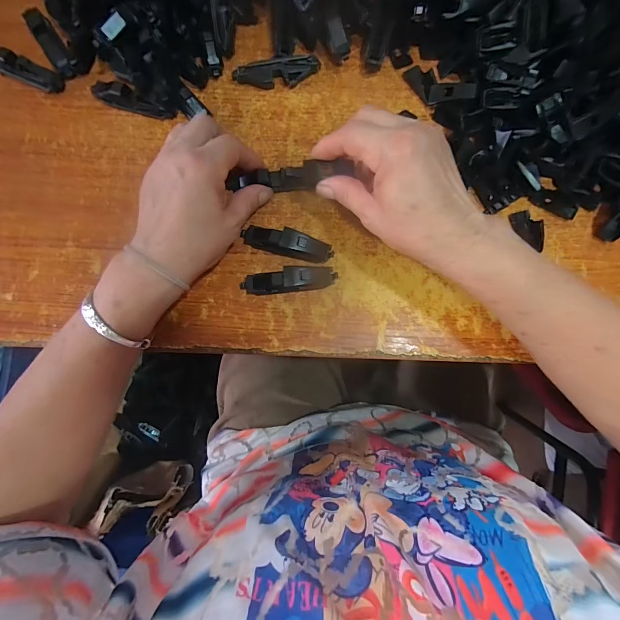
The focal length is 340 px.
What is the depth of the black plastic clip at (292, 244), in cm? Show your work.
Edges: (242, 231), (333, 254)
Actual span ≈ 8.3 cm
Span in the image = √((333 - 242)² + (254 - 231)²) = 94 px
Depth = focal length · actual span / span in the image = 340 · 8.3 / 94 = 30.0 cm
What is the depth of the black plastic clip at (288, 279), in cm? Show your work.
Edges: (240, 284), (337, 275)
Actual span ≈ 8.5 cm
Span in the image = √((337 - 240)² + (284 - 275)²) = 97 px
Depth = focal length · actual span / span in the image = 340 · 8.5 / 97 = 29.8 cm
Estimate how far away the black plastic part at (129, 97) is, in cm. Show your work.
Edges: (94, 84), (173, 118)
Actual span ≈ 8.0 cm
Span in the image = √((173 - 94)² + (118 - 84)²) = 86 px
Depth = focal length · actual span / span in the image = 340 · 8.0 / 86 = 31.6 cm
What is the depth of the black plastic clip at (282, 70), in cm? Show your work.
Edges: (232, 76), (320, 69)
Actual span ≈ 8.6 cm
Span in the image = √((320 - 232)² + (76 - 69)²) = 88 px
Depth = focal length · actual span / span in the image = 340 · 8.6 / 88 = 33.2 cm
